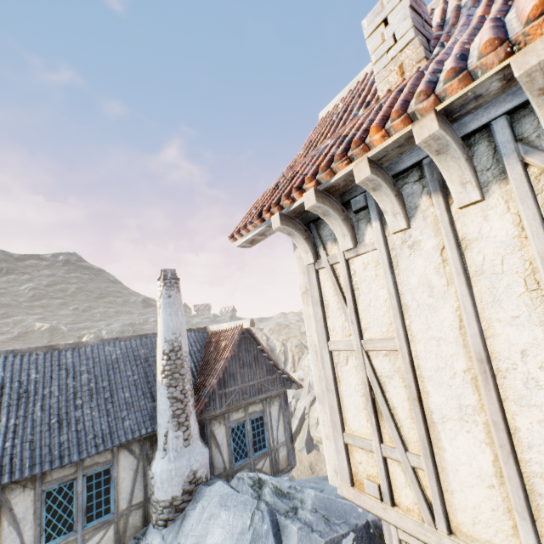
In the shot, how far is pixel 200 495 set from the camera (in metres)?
7.63

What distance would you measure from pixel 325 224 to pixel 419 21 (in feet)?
7.93

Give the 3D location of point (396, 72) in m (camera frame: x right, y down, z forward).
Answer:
(1.36, -2.18, 2.98)

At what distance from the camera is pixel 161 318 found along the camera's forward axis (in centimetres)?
891

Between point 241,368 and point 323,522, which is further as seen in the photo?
point 241,368

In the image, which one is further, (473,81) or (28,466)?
(28,466)

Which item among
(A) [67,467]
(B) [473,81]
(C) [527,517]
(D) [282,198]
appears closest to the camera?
(B) [473,81]

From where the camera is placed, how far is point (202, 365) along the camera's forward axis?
36.4ft

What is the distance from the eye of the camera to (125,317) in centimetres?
7288

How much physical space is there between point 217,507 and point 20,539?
4.65 metres

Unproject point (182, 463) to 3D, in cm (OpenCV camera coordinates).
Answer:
(-259, 553, 784)

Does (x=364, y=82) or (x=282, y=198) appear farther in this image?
(x=364, y=82)

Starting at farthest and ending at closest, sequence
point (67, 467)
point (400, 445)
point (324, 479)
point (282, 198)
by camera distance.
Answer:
point (324, 479), point (67, 467), point (282, 198), point (400, 445)

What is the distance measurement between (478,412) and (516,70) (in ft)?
6.58

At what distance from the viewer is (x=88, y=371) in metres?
9.16

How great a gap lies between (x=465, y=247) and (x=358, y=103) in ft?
9.12

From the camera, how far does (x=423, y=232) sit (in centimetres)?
214

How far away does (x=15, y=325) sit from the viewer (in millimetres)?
55156

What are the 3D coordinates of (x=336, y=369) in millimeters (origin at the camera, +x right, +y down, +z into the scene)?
(678, 1028, 2873)

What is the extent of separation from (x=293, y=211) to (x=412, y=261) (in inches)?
50.2

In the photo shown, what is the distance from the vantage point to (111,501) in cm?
776

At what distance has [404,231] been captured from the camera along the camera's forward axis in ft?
7.44

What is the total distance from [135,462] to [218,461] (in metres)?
2.61
